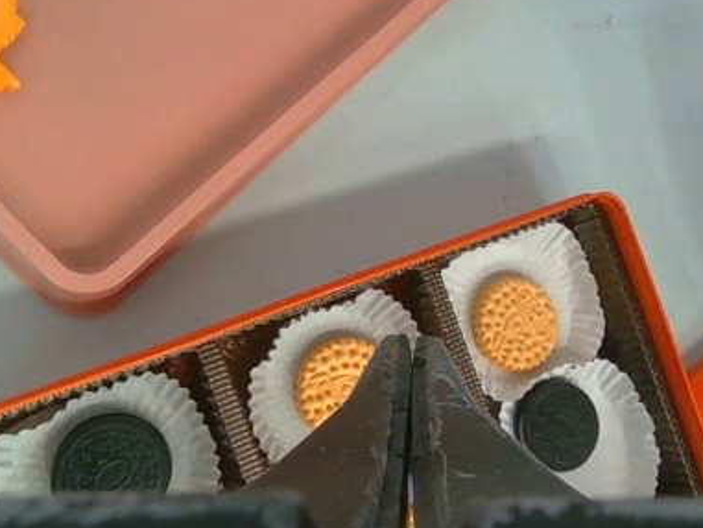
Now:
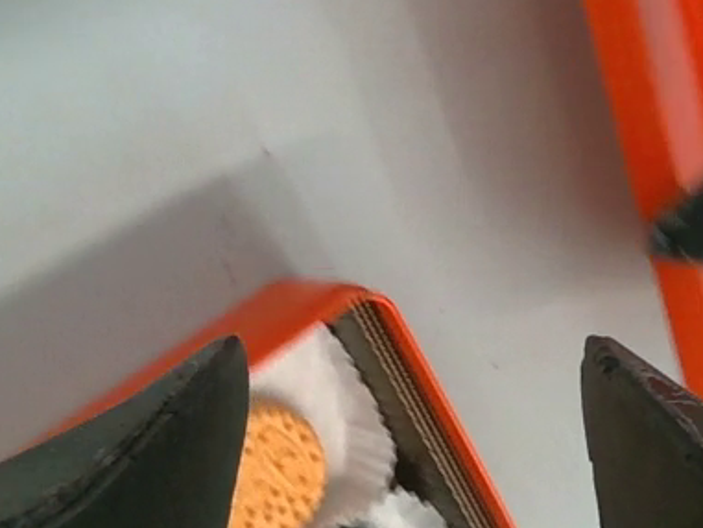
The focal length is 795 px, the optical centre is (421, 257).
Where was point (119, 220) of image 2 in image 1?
[454, 151]
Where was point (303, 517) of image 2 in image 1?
[540, 358]
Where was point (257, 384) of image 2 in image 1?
[520, 266]
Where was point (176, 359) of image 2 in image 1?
[475, 238]
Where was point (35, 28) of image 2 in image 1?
[428, 40]
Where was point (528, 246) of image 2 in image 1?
[699, 240]
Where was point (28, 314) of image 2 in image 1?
[400, 190]
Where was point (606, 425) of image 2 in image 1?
on the gripper
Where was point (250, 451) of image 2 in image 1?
[513, 301]
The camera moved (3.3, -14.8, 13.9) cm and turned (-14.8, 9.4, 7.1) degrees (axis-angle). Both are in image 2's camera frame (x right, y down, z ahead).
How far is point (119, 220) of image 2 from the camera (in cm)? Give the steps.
In image 1: (454, 151)
Lens distortion: small
Without the rotation = (454, 151) rotated by (14.8, -9.4, -7.1) degrees = (292, -68)
Shift in y = -68 - 220 = -288 px
Pixels from centre = -68 - 257 = -325 px
Depth = (focal length × move down - pixels from centre × move ahead) / shift = (795 × (-14.8) - (-325) × 13.9) / (-288) = (-11766 - (-4517.5)) / (-288) = -7248.5 / (-288) = 25.2 cm
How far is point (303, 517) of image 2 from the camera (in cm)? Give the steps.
In image 1: (540, 358)
Lens distortion: small
Without the rotation = (540, 358) rotated by (14.8, -9.4, -7.1) degrees = (407, 144)
Shift in y = 144 - 517 = -373 px
Pixels from centre = 144 - 257 = -113 px
Depth = (focal length × move down - pixels from centre × move ahead) / shift = (795 × (-14.8) - (-113) × 13.9) / (-373) = (-11766 - (-1570.7)) / (-373) = -10195.3 / (-373) = 27.3 cm
